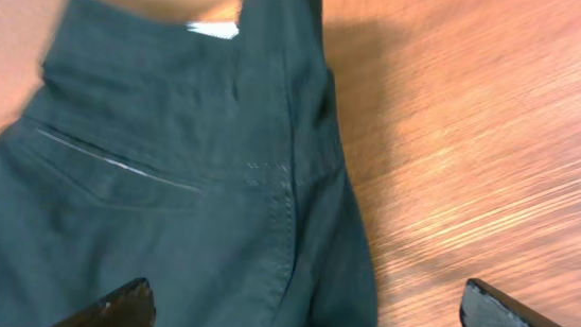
i need the depth for pixel <354, 159>
I need it in m. Leave out the unit.
0.215

Determine whether pixel <441, 220> or pixel <422, 33> is closer to the camera.
pixel <441, 220>

What depth would a depth sensor at the camera report for pixel <577, 285>? I need it in m. Leave out the unit.
0.157

